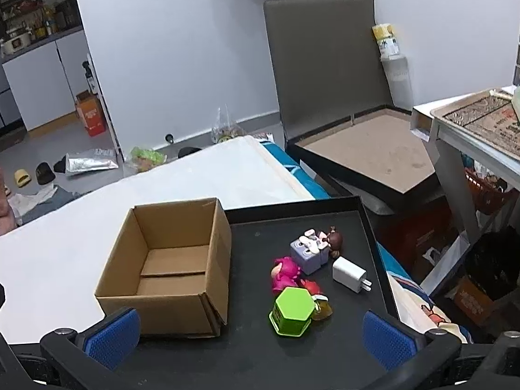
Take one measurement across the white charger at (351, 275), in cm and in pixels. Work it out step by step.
True size ≈ 6.5 cm
Edge pixels: (332, 265), (371, 287)
Size in the image = √((371 - 332)² + (287 - 265)²) = 45 px
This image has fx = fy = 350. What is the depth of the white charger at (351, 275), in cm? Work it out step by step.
Depth = focal length × true size / size in the image = 350 × 6.5 / 45 = 50.6 cm
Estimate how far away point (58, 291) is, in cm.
58.5
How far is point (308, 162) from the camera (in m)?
0.823
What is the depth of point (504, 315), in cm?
81.9
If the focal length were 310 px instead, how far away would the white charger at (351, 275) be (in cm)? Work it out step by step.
Depth = focal length × true size / size in the image = 310 × 6.5 / 45 = 44.8 cm
